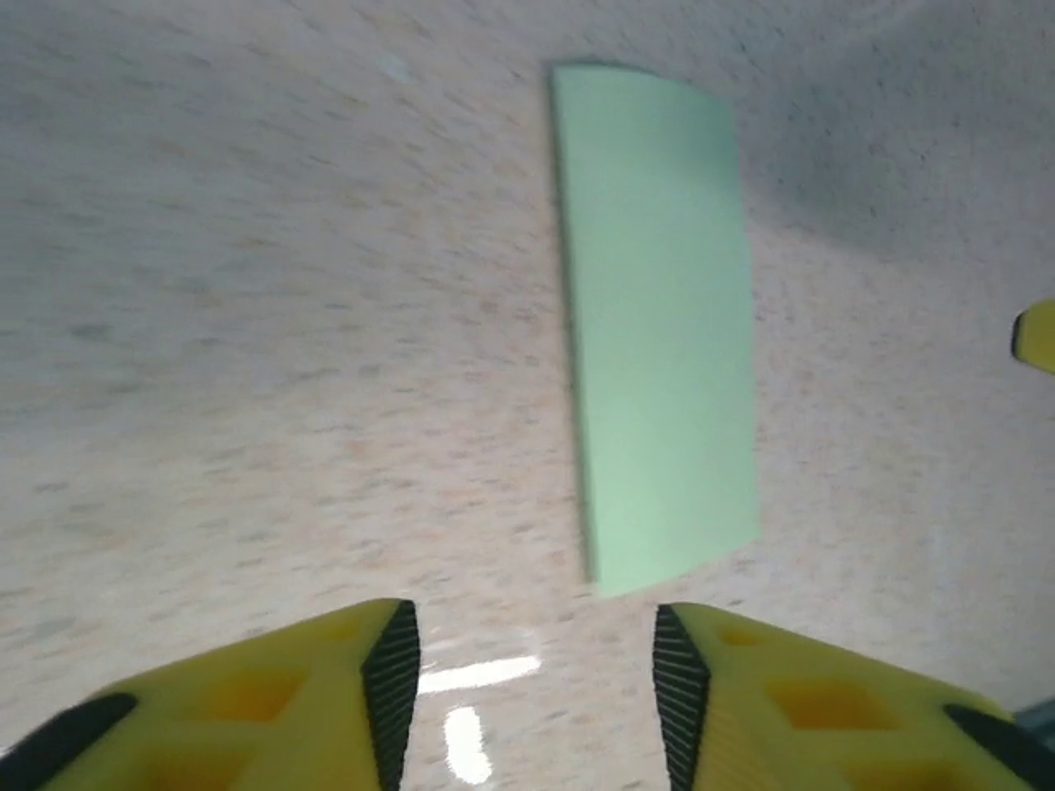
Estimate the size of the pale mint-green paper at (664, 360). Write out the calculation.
Real span ≈ 20.3 cm
Edges: (644, 73), (679, 574)
Apparent span = √((679 − 644)² + (574 − 73)²) = 502 px
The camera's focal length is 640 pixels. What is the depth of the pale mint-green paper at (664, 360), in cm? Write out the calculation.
Depth = focal length × real span ÷ apparent span = 640 × 20.3 ÷ 502 = 25.9 cm
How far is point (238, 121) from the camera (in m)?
0.181
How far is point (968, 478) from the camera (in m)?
0.380
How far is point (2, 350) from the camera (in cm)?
15.5
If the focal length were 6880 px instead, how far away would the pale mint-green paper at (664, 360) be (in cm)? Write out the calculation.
Depth = focal length × real span ÷ apparent span = 6880 × 20.3 ÷ 502 = 278.2 cm
